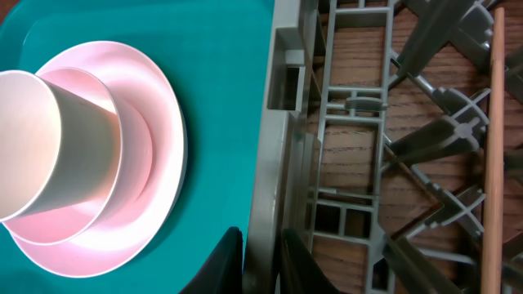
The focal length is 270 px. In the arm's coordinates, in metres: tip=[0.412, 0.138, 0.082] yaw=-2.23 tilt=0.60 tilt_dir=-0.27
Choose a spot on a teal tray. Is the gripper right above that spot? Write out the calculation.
Teal tray: pixel (202, 37)
Spot straight below the gripper: (258, 243)
Offset right in the image ≈ -0.074 m
Offset up in the image ≈ 0.138 m
Image right, in the arm's axes = (cos(yaw), sin(yaw)) = (cos(-2.23), sin(-2.23)) = (-0.612, -0.790)
Image up, in the arm's axes = (-sin(yaw), cos(yaw)) = (0.790, -0.612)
Move = offset right · image right + offset up · image up = -0.074 · (-0.612, -0.790) + 0.138 · (0.790, -0.612) = (0.154, -0.026) m
Target = tip + move = (0.412, 0.138) + (0.154, -0.026) = (0.566, 0.112) m
Length of the move = √(0.154² + (-0.026)²) = 0.156 m
Lined up (within 0.02 m)? 0.156 ≥ 0.02, so no
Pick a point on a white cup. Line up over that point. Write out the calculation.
White cup: pixel (59, 131)
Spot straight below the gripper: (258, 243)
Offset right in the image ≈ -0.096 m
Offset up in the image ≈ 0.044 m
Image right, in the arm's axes = (cos(yaw), sin(yaw)) = (cos(-2.23), sin(-2.23)) = (-0.612, -0.790)
Image up, in the arm's axes = (-sin(yaw), cos(yaw)) = (0.790, -0.612)
Move = offset right · image right + offset up · image up = -0.096 · (-0.612, -0.790) + 0.044 · (0.790, -0.612) = (0.094, 0.049) m
Target = tip + move = (0.412, 0.138) + (0.094, 0.049) = (0.506, 0.187) m
Length of the move = √(0.094² + 0.049²) = 0.106 m
Lined up before moving (within 0.02 m)? 0.106 ≥ 0.02, so no
